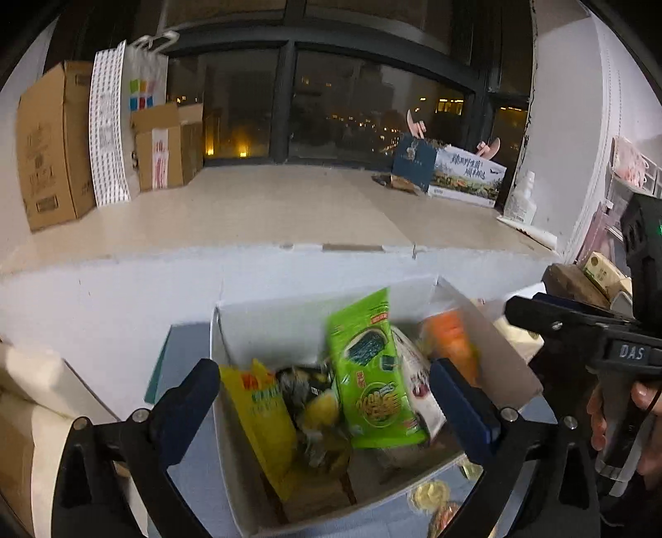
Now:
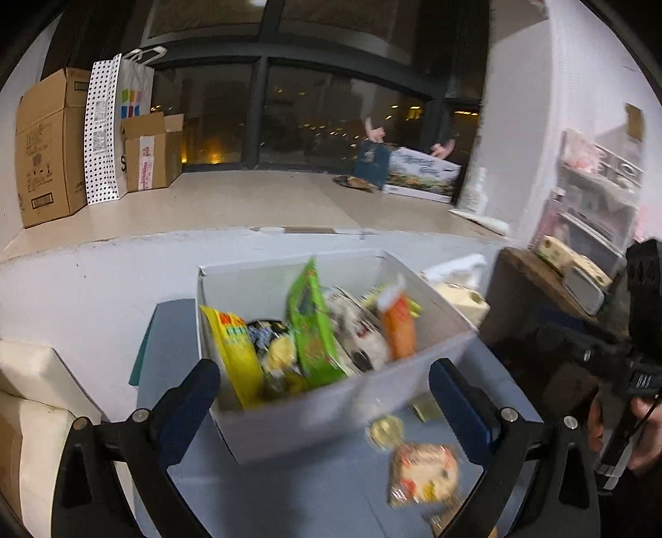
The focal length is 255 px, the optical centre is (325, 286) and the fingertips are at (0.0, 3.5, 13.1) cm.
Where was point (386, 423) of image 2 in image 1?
[431, 486]
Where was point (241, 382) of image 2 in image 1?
[272, 464]
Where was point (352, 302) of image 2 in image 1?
[408, 350]
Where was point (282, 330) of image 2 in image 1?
[322, 384]
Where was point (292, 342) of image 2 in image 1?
[335, 398]
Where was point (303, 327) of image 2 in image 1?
[349, 376]
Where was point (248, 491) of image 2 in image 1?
out of view
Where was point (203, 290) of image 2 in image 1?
[222, 332]
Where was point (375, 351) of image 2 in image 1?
[433, 415]
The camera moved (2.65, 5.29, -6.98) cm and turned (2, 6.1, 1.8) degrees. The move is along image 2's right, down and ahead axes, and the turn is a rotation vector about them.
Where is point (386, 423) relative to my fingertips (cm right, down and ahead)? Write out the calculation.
Match in image 1: (431, 486)
Lens distortion: too large to triangulate
Depth ≈ 25.5 cm
Right of the camera ≈ 6.9 cm
Down from the camera ≈ 15.7 cm
Offset = (right, down, depth) − fingertips = (6.9, 15.7, 25.5) − (0.0, 3.5, 13.1) = (6.9, 12.2, 12.4) cm
Between the fingers? no
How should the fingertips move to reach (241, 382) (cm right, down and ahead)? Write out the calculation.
Match in image 1: (272, 464)
Lens distortion: too large to triangulate
Depth ≈ 22.9 cm
Right of the camera ≈ -8.3 cm
Down from the camera ≈ 9.5 cm
Offset = (right, down, depth) − fingertips = (-8.3, 9.5, 22.9) − (0.0, 3.5, 13.1) = (-8.3, 6.0, 9.8) cm
Between the fingers? no
